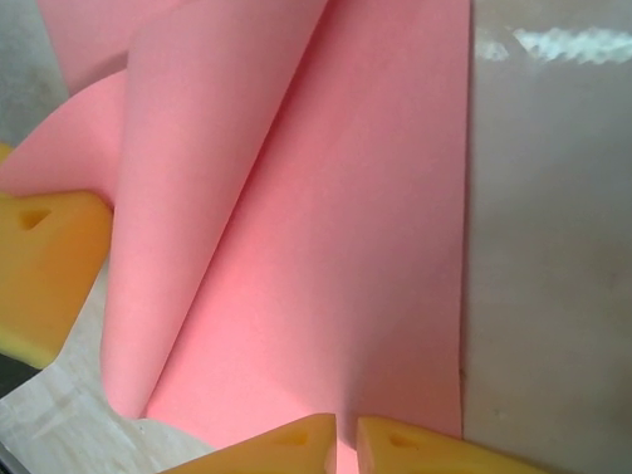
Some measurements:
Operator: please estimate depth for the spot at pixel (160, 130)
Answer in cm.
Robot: 8 cm
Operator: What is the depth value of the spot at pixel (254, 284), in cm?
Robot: 9 cm
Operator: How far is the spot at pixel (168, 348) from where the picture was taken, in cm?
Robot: 12 cm
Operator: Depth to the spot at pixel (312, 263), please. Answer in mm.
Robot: 82 mm
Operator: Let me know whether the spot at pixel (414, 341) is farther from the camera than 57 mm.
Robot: yes
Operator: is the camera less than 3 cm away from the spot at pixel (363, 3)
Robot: no
